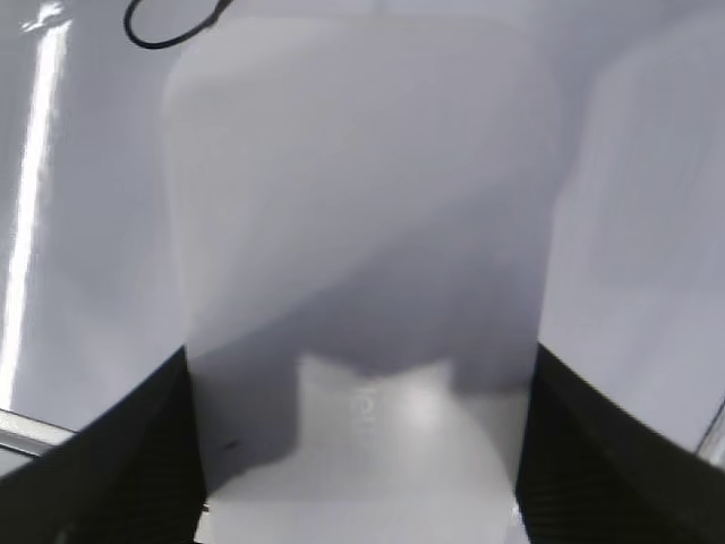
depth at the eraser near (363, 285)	90 millimeters
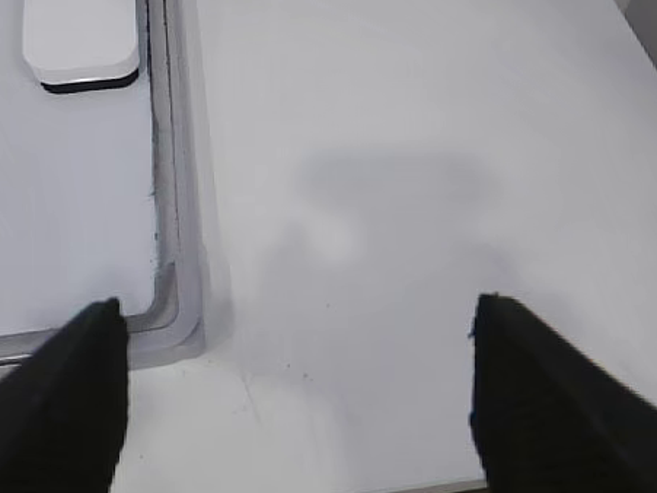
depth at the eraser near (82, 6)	389 millimeters
